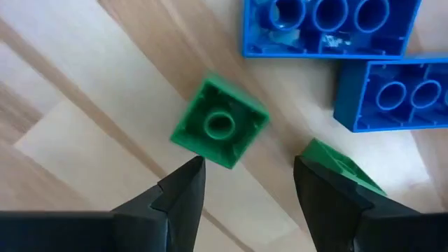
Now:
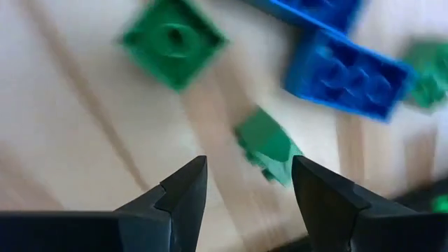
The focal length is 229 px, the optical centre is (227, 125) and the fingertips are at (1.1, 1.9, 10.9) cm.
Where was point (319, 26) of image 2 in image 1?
[366, 59]
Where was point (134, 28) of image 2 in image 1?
[181, 127]
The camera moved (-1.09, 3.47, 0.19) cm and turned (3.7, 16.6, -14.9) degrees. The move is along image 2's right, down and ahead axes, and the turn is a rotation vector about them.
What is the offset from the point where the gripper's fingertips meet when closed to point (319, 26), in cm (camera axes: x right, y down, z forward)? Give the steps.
In image 1: (366, 59)
Lens distortion: small
With the camera's turn undone = (366, 59) rotated by (-3.7, -16.6, 14.9) degrees = (295, 107)
Parallax in y = 107 - 26 = 81 px
Pixels from centre = 107 - 125 = -18 px
Depth = (focal length * move down - pixels from centre * move ahead) / parallax = (229 * 3.47 - (-18) * 0.19) / 81 = (794.63 - (-3.42)) / 81 = 798.05 / 81 = 9.9 cm
Right of the camera = (x - centre x) * depth / focal length = (319 - 227) * 9.9 / 229 = 4.0 cm
Down from the camera = (y - centre y) * depth / focal length = (26 - 125) * 9.9 / 229 = -4.3 cm
From the fingertips = (right, down, depth) - fingertips = (4.0, -4.3, 9.9) - (1.1, 1.9, 10.9) = (2.9, -6.2, -1.0) cm
Would the fingertips close on that exact spot? no
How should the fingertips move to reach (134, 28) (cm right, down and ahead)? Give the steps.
In image 1: (181, 127)
Lens distortion: small
With the camera's turn undone = (181, 127) rotated by (-3.7, -16.6, 14.9) degrees = (105, 120)
Parallax in y = 120 - 28 = 92 px
Pixels from centre = 120 - 125 = -5 px
Depth = (focal length * move down - pixels from centre * move ahead) / parallax = (229 * 3.47 - (-5) * 0.19) / 92 = (794.63 - (-0.95)) / 92 = 795.58 / 92 = 8.6 cm
Right of the camera = (x - centre x) * depth / focal length = (134 - 227) * 8.6 / 229 = -3.5 cm
Down from the camera = (y - centre y) * depth / focal length = (28 - 125) * 8.6 / 229 = -3.6 cm
From the fingertips = (right, down, depth) - fingertips = (-3.5, -3.6, 8.6) - (1.1, 1.9, 10.9) = (-4.6, -5.5, -2.3) cm
Would the fingertips close on that exact spot? no
